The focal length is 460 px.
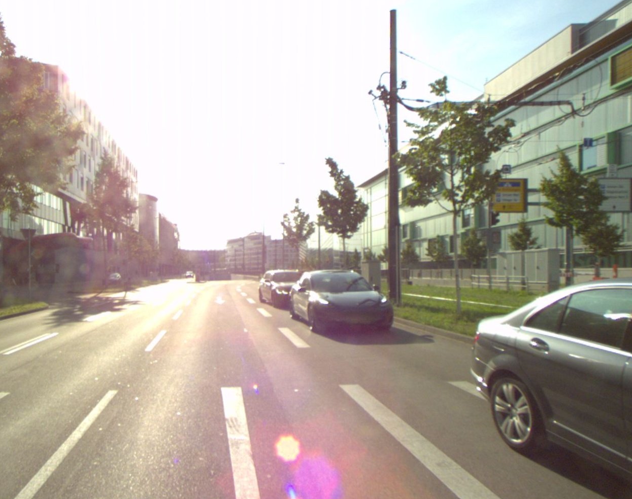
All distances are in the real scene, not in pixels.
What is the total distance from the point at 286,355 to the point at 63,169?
16249 millimetres

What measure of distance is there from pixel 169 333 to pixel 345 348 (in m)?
4.74

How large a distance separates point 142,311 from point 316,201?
970 centimetres

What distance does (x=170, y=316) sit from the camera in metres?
15.6

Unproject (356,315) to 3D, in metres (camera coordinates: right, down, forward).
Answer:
(0.75, 1.45, 10.48)

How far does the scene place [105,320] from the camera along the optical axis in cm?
1451

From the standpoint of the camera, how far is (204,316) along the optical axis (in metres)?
15.6

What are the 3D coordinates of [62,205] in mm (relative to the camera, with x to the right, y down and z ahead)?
(-33731, -6057, 55916)

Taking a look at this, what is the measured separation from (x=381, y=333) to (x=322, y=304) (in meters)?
1.55

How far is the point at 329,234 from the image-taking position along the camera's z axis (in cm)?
2211

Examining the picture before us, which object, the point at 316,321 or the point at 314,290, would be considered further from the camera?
the point at 314,290

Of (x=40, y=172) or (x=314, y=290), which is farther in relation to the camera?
(x=40, y=172)

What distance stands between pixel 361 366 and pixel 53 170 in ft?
50.3

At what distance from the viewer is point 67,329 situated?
12125mm

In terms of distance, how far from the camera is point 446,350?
950 cm

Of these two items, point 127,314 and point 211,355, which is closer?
point 211,355

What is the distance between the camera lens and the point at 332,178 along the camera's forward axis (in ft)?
73.9

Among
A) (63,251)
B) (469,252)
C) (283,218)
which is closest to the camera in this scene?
(283,218)

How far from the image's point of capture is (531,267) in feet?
89.0

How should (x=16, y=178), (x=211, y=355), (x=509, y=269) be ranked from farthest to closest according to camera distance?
(x=509, y=269), (x=16, y=178), (x=211, y=355)

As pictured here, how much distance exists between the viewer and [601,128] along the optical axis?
53418 millimetres

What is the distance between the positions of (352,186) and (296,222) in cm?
1236

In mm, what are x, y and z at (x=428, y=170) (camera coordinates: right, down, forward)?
(2819, -2109, 13669)
